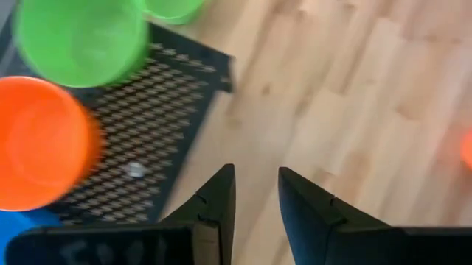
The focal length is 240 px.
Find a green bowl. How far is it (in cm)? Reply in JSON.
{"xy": [82, 36], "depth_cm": 25.9}
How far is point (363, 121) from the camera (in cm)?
40.6
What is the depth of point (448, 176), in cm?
39.9
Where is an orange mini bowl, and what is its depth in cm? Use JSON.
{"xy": [49, 132], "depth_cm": 25.0}
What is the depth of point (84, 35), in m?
0.259
